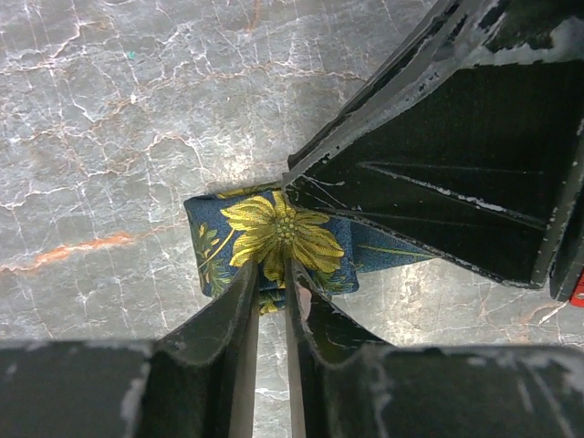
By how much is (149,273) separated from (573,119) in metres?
0.171

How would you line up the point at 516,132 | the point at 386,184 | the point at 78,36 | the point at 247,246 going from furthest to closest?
the point at 78,36 > the point at 247,246 > the point at 386,184 > the point at 516,132

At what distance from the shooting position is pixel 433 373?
0.107 feet

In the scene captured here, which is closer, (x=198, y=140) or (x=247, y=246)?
(x=247, y=246)

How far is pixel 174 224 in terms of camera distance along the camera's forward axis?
0.181 meters

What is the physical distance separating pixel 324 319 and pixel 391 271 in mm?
97

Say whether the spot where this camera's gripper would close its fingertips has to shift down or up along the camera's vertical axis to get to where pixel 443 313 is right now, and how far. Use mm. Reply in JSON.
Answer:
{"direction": "down", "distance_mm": 24}

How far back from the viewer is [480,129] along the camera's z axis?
0.086 m

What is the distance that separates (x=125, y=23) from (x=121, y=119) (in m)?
0.041

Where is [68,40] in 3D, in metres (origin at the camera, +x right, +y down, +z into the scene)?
(-0.099, -0.079, 0.170)

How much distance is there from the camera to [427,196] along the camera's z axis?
0.105 meters

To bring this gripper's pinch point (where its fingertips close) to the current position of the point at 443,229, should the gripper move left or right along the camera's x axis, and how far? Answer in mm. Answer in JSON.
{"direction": "right", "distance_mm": 50}

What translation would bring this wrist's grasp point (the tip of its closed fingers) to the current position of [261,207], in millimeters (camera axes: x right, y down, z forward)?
(-3, -23, -10)

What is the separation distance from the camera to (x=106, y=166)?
0.179 metres

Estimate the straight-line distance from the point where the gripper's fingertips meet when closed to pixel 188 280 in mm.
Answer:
56

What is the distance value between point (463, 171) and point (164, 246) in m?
0.136

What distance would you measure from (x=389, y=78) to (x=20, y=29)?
16.9cm

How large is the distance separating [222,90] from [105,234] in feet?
0.287

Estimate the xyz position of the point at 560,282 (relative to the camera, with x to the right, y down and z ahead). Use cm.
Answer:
(6.1, 1.4, 9.1)

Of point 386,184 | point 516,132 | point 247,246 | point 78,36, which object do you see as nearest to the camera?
point 516,132

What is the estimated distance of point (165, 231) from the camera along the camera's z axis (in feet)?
0.597

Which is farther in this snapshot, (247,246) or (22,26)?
(22,26)

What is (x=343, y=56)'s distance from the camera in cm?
16.5

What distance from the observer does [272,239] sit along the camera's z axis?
0.141 metres

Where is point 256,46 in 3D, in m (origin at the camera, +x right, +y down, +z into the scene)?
(-0.015, -0.073, 0.166)

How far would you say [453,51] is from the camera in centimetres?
7.2

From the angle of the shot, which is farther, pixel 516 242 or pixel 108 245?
pixel 108 245
